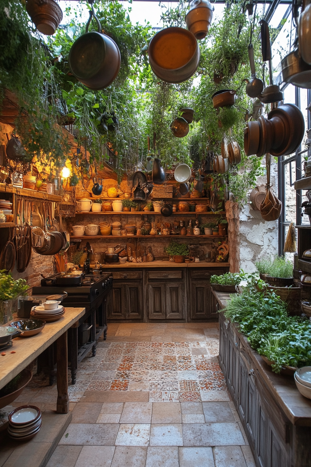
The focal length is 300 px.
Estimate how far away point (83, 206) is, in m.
5.844
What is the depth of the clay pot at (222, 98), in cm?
248.4
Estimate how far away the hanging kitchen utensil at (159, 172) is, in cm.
385.2
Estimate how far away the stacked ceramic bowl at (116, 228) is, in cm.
594.5
